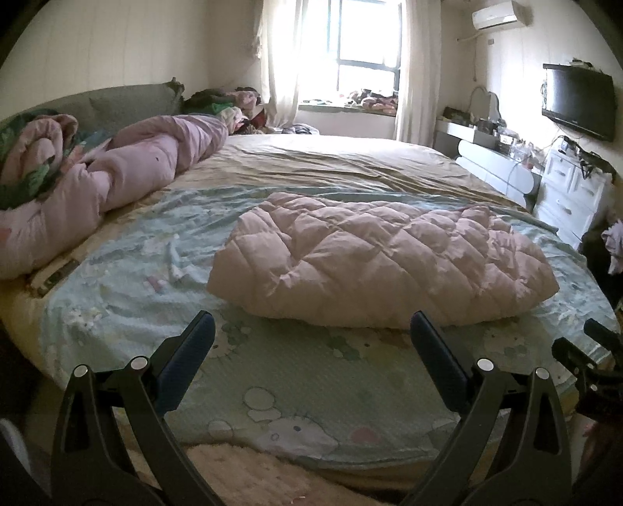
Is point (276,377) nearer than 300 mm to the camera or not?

yes

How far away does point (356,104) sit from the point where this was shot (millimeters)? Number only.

2576

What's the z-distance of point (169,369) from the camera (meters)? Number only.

0.065

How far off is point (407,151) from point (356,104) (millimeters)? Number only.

1673

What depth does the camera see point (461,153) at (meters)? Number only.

1.993

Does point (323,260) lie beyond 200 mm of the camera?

yes

